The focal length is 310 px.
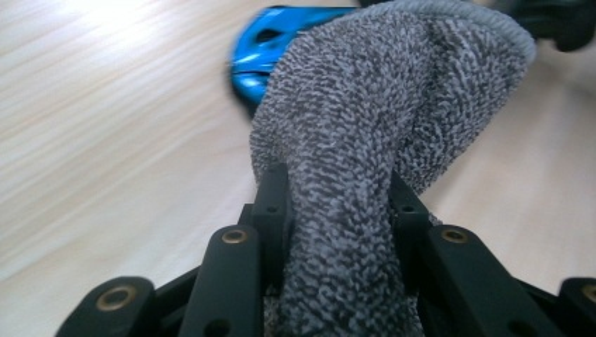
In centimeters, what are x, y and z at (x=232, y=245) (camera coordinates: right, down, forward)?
(-1.4, 1.6, 6.4)

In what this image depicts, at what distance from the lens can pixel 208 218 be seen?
5.55 inches

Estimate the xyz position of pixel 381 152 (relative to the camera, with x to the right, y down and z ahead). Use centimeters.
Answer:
(2.1, -0.4, 7.5)

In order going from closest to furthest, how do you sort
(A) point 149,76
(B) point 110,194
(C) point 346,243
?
1. (C) point 346,243
2. (B) point 110,194
3. (A) point 149,76

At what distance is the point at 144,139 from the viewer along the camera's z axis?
15.2cm

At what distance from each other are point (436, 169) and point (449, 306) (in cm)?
5.1

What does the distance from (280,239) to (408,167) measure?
0.162 ft

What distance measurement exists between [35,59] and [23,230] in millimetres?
95

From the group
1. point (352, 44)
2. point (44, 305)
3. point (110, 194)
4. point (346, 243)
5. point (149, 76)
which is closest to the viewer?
point (346, 243)

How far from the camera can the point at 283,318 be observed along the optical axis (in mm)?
61

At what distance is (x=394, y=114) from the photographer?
0.263ft

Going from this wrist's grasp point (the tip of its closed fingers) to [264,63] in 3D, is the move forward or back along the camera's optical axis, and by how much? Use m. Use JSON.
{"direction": "forward", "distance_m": 0.043}

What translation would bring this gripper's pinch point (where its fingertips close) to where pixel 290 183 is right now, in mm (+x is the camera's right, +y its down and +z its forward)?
(-12, -4, -34)

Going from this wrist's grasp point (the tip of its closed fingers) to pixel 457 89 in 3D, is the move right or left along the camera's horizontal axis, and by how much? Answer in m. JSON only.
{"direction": "right", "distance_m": 0.036}

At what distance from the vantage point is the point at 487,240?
0.157 metres

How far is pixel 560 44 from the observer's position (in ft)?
0.610

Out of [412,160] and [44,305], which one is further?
[44,305]

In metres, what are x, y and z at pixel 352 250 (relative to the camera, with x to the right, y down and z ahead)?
(0.011, 0.016, 0.061)

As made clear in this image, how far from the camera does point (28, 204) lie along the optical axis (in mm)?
132

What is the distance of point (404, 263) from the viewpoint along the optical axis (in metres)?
0.070

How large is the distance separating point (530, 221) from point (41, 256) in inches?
9.31

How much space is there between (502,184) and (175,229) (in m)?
0.177

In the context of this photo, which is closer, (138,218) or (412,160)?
(412,160)

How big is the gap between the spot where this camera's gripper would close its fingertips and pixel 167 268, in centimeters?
7.6

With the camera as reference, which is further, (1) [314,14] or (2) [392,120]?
(1) [314,14]

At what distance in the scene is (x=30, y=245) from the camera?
12.5 centimetres
